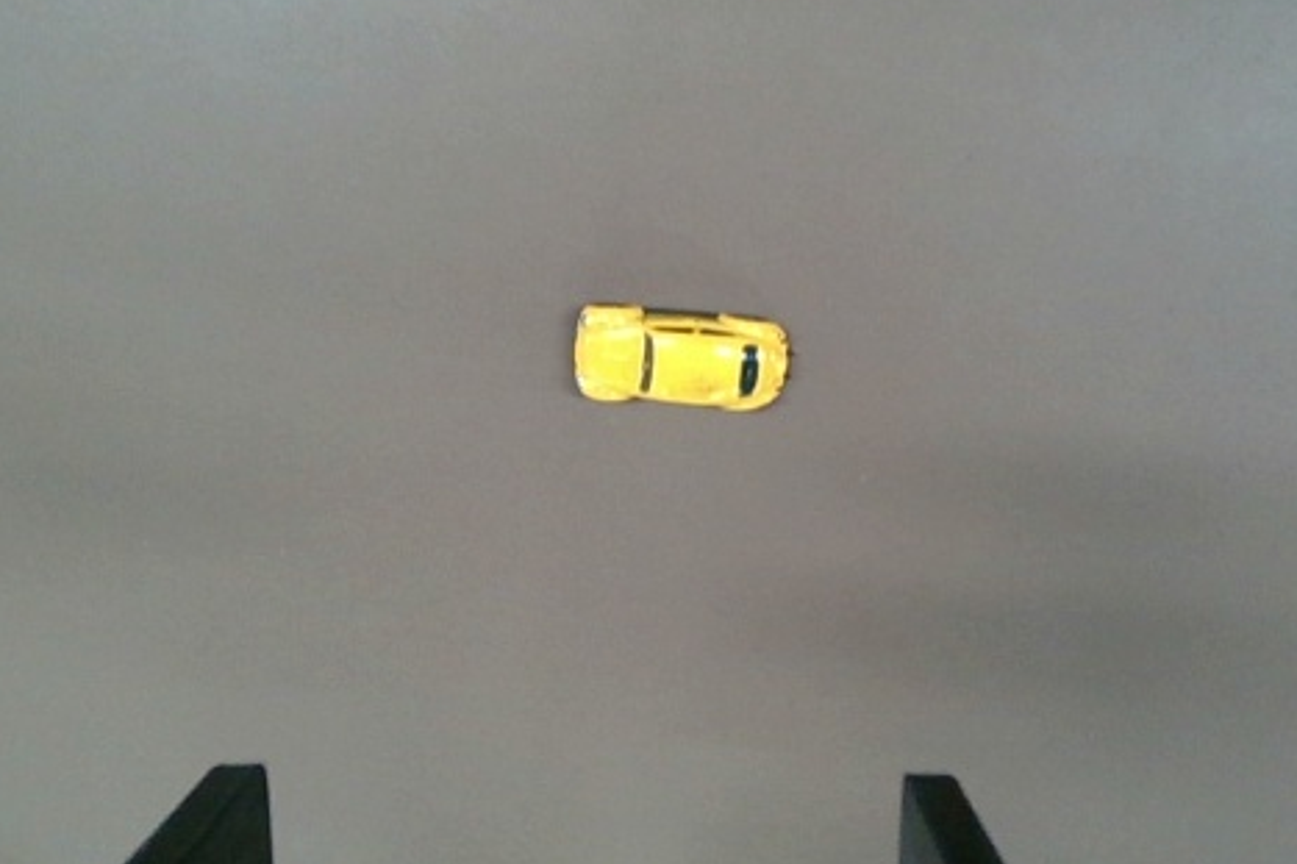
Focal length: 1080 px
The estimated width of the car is 1.8 in.
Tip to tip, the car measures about 4.2 in.
